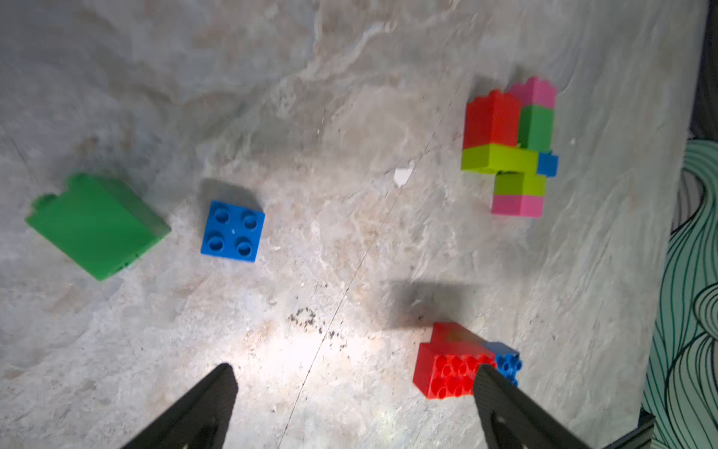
Q1. From the wrist cam's point of view, where is the loose green brick located at column 97, row 225 relative to the gripper's aim, horizontally and vertically? [cm]
A1. 12.8 to the left, then 3.3 up

Q2. Check whether the loose blue brick located at column 232, row 231 lies right of the TCP. Write 1 for yes and 0 for no.
A2. 0

